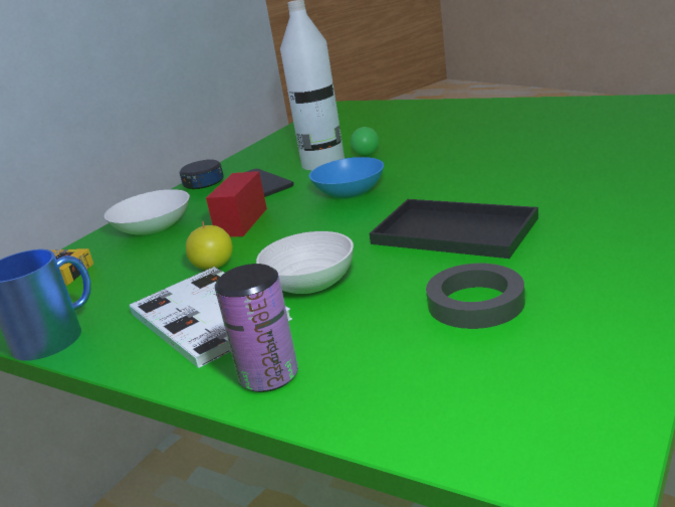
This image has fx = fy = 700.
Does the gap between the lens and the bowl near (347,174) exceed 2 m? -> No
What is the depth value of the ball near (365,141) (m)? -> 1.36
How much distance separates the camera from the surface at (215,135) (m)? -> 1.74
